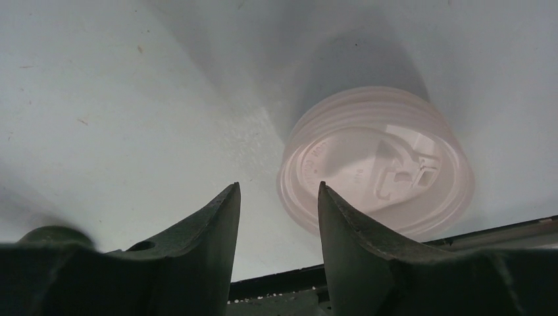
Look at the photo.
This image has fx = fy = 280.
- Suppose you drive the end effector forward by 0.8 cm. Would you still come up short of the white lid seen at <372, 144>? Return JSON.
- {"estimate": true}
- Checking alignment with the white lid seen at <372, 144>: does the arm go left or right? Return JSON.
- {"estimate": "right"}
